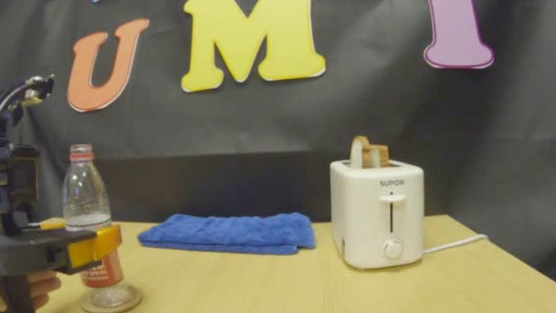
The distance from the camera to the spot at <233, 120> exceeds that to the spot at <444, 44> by 18 cm.
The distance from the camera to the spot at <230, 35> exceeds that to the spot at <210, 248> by 16 cm.
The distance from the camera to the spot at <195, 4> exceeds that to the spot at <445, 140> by 17 cm.
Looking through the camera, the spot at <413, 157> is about 63 cm away.
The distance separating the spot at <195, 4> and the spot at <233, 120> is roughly 41 cm.
